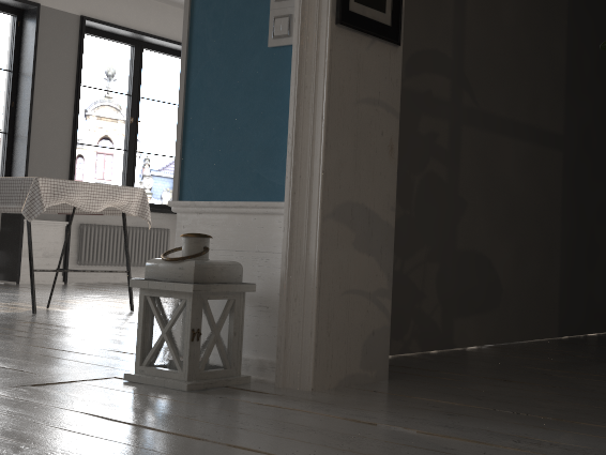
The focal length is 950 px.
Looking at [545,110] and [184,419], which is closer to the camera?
[184,419]

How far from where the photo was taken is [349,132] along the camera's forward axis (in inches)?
123

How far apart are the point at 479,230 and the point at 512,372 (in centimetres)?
111

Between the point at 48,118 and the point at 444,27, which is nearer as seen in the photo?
the point at 444,27

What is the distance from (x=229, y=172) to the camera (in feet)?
10.9

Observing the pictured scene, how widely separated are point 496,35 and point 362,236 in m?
2.05

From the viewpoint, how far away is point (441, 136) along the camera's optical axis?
173 inches

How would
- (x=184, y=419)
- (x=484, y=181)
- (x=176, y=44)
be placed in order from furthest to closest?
1. (x=176, y=44)
2. (x=484, y=181)
3. (x=184, y=419)

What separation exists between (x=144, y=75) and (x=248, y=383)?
48.3m

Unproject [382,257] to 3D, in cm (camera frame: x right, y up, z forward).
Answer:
(28, -10, 329)

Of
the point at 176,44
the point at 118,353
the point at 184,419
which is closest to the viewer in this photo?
the point at 184,419

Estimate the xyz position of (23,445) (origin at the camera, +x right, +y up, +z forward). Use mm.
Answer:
(-594, -463, 2087)

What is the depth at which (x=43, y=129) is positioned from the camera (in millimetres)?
9090

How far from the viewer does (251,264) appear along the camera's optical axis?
323 cm

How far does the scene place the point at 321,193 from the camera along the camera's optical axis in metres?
3.02

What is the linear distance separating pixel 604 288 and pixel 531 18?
1.87 meters

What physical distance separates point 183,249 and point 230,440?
1.00m

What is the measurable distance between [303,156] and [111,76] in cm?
4697

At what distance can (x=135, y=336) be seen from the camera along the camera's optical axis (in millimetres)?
4484

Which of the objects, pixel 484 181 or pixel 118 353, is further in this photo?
pixel 484 181

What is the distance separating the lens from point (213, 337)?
302cm

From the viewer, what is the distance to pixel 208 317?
3.01 metres

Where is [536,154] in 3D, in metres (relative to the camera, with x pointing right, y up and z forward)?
(1.30, 0.40, 5.17)
